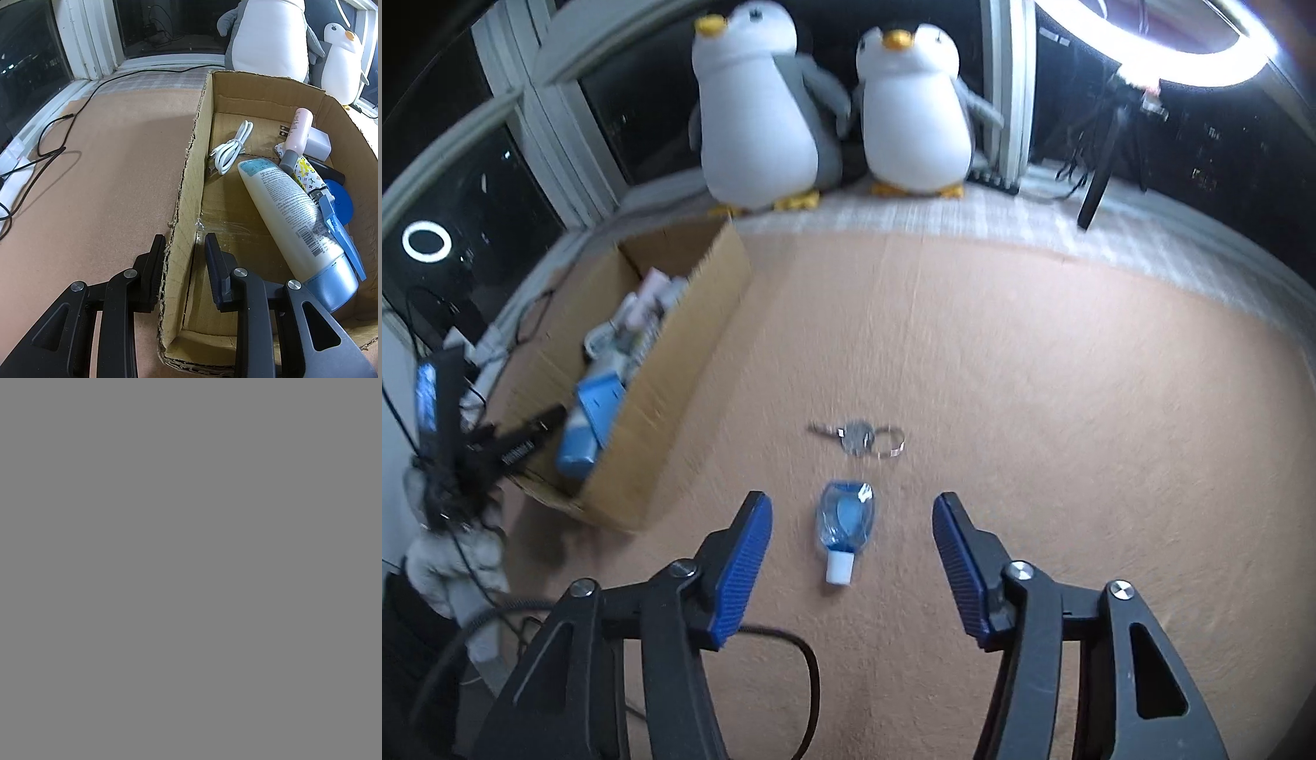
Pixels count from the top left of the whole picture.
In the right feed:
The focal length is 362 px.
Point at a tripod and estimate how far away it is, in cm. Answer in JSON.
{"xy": [1107, 161], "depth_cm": 23.8}
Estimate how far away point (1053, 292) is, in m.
0.257
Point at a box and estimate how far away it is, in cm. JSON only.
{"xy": [668, 374], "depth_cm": 21.7}
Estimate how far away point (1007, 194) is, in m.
0.343
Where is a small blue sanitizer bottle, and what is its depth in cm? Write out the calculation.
Position in the image: (845, 523)
Opposite edges: (815, 531), (869, 535)
Span in the image = sqrt((869 - 815)**2 + (535 - 531)**2) = 54 px
True span ~ 2.8 cm
Distance from the camera = focal length * true span / span in the image = 362 * 2.8 / 54 = 18.8 cm
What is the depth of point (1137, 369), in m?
0.212
